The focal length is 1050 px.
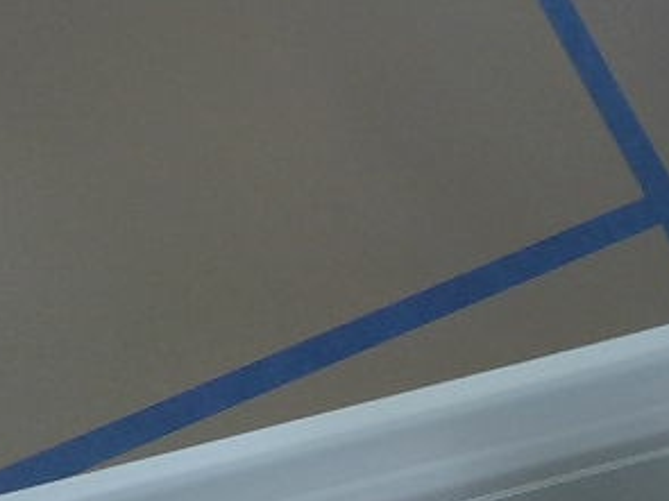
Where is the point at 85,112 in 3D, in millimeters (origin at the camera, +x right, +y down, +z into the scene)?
(-79, -44, 339)

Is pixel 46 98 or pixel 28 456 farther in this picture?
pixel 46 98

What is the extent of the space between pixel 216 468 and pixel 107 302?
0.126m

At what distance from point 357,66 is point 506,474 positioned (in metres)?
0.137

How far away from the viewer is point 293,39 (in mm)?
345

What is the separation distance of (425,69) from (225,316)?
0.102 m

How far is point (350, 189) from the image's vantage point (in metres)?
0.327

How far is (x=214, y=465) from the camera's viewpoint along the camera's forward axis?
202 mm

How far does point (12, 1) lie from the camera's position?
0.353 m

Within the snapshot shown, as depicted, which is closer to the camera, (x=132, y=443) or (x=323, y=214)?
(x=132, y=443)

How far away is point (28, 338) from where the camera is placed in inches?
12.38

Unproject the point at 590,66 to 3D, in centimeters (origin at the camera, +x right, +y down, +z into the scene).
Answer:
(8.2, -5.9, 33.8)

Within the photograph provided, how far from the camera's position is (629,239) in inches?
12.56

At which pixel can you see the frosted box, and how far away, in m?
[205,493], 0.222 m

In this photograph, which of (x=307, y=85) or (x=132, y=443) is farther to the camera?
(x=307, y=85)

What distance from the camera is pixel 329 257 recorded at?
32.0cm

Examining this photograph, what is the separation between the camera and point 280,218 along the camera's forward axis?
1.065ft

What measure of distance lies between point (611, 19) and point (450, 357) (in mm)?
125
